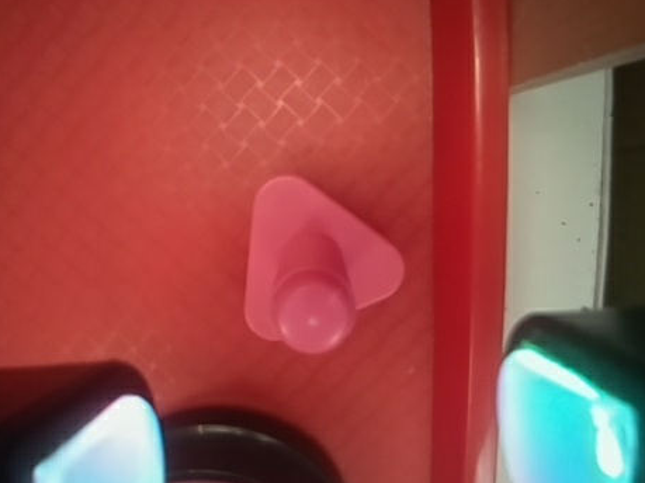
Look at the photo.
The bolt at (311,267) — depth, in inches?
3.5 inches
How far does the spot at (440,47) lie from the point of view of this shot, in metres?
0.125 metres
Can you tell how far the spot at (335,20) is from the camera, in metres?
0.127 metres
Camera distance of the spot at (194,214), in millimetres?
137 millimetres
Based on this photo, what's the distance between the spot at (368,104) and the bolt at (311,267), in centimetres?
6.2 centimetres
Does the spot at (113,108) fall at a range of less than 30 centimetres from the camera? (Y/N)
Y
